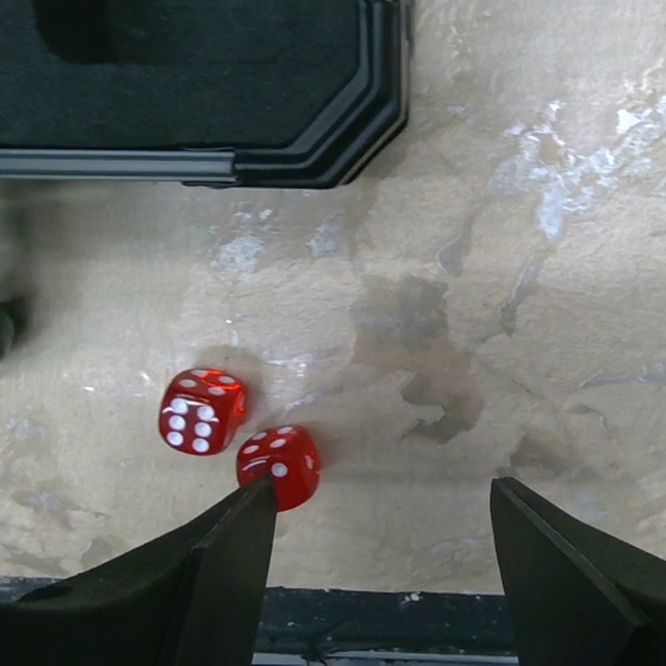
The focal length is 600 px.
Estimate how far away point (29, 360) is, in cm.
17.0
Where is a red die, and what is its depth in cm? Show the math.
Location: (203, 403)
Edge pixels: (203, 369), (203, 454)
Apparent size = 454 - 369 = 85 px
True size ~ 2.2 cm
Distance from the camera = focal length * true size / apparent size = 600 * 2.2 / 85 = 15.5 cm
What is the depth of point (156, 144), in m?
0.097
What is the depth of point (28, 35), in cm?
9.4
